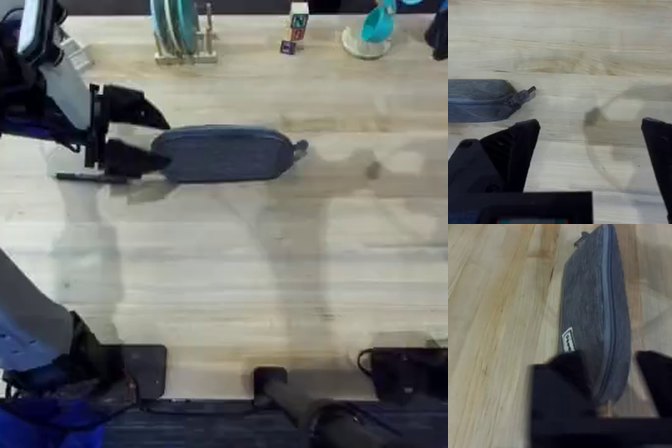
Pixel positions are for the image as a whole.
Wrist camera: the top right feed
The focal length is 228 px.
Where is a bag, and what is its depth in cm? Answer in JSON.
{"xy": [452, 100], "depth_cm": 36.8}
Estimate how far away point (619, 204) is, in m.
0.436
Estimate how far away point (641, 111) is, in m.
0.433
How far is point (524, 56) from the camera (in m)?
0.455
